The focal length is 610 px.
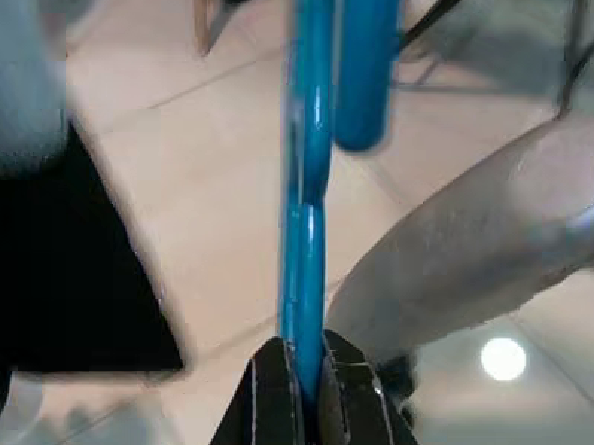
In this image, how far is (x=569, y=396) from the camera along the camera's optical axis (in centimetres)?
84.6

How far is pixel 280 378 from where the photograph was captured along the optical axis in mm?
86

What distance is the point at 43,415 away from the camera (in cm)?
83.4

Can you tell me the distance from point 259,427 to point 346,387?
0.046ft

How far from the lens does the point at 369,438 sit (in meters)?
0.075

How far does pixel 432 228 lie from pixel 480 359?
49.9 centimetres

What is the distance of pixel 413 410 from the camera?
2.733ft

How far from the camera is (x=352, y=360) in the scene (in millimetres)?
90

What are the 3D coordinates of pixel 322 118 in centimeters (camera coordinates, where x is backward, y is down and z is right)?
(-11.0, -1.8, 0.4)

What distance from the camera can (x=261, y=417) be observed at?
0.078 metres

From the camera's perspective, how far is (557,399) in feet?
2.773

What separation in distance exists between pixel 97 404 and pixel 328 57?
0.837 m

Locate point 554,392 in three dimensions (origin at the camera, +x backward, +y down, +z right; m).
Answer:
(-0.850, 0.236, 0.356)

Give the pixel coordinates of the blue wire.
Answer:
(301, 231)
